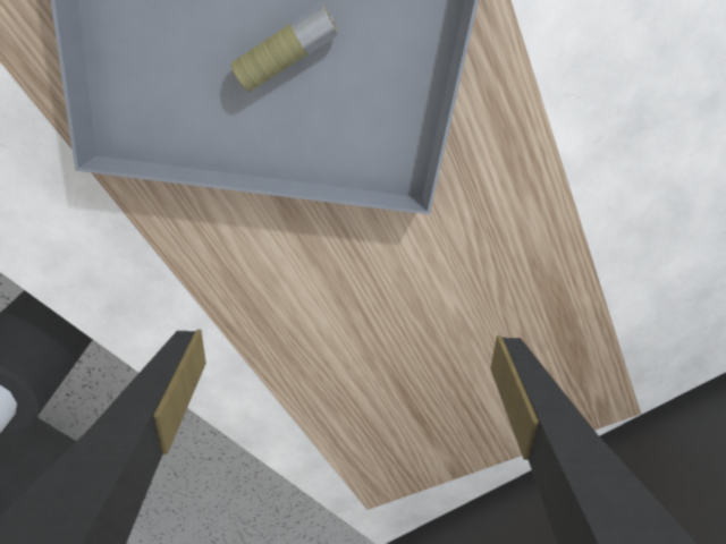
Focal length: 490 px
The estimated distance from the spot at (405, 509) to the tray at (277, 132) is 45.5 centimetres.
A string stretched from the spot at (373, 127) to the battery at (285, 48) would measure 8.2 centimetres.
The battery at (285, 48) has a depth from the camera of 31.0 centimetres.
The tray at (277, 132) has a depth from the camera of 35.6 centimetres.
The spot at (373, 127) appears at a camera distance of 35.7 centimetres.
